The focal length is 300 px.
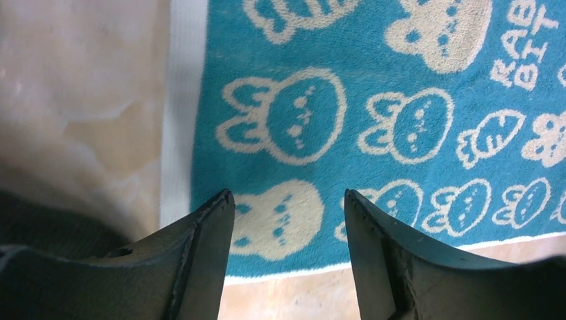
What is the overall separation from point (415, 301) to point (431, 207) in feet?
0.548

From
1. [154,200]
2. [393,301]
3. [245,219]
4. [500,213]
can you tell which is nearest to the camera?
[393,301]

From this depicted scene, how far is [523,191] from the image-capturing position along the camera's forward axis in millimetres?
248

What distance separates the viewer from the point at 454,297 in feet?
0.169

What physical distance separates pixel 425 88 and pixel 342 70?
59mm

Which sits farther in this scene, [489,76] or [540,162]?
[540,162]

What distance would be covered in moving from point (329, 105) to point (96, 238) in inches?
4.87

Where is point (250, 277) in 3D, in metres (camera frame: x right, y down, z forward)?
(-0.019, 0.071, 0.179)

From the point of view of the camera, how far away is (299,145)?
15.9cm

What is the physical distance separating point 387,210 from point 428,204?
0.117 feet

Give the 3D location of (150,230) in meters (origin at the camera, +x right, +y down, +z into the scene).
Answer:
(-0.065, 0.035, 0.147)

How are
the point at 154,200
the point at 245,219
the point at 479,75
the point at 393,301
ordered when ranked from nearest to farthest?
the point at 393,301 < the point at 154,200 < the point at 245,219 < the point at 479,75

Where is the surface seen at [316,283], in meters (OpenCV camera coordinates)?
(0.023, 0.084, 0.203)

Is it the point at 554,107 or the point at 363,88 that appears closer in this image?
the point at 363,88

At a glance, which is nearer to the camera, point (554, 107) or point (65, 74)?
point (65, 74)

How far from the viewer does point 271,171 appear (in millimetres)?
158

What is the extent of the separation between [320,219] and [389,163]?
5.5cm

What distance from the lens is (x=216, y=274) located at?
4.40 inches

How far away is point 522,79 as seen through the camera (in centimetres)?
20.0

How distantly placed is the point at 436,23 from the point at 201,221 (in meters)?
0.160

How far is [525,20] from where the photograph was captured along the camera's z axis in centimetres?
18.3

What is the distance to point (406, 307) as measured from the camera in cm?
7.0

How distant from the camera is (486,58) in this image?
18.3 centimetres
